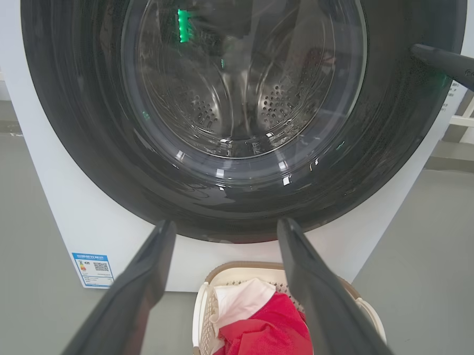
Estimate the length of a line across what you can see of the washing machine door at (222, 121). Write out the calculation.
True size ≈ 46.5 cm
Edge pixels: (50, 121), (433, 121)
Size in the image = 433 − 50 = 383 px
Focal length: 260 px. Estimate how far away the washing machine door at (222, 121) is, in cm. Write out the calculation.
Depth = focal length × true size ÷ size in the image = 260 × 46.5 ÷ 383 = 31.6 cm
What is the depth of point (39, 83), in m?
0.28
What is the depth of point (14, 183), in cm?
84.1
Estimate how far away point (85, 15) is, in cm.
25.8
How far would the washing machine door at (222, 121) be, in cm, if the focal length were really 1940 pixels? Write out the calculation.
Depth = focal length × true size ÷ size in the image = 1940 × 46.5 ÷ 383 = 235.5 cm
